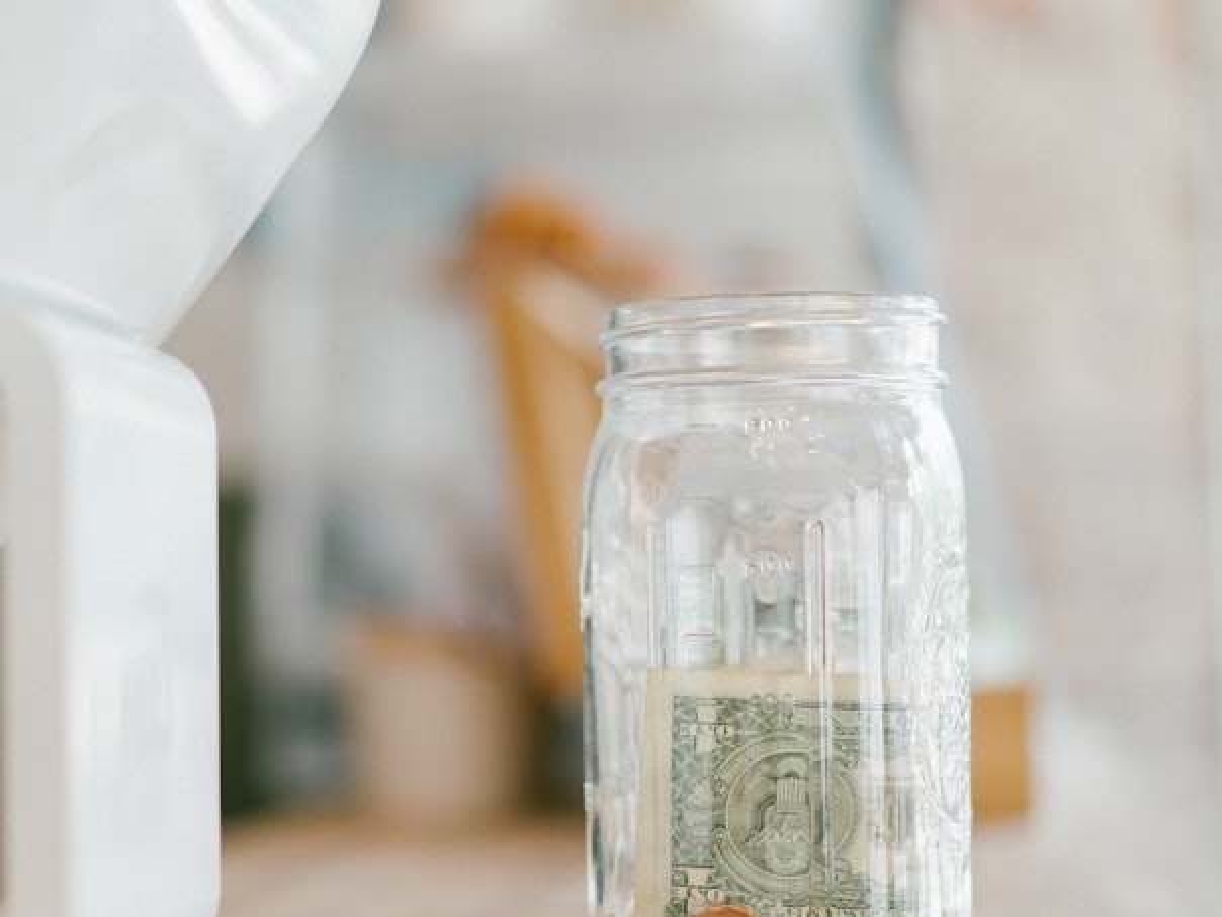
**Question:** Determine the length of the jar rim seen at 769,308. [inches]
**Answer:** 3.2 in or so.

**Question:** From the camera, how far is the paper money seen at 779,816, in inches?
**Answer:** I'd estimate 31.1 in.

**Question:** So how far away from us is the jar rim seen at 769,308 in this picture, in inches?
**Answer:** Depth: 32.6 in.

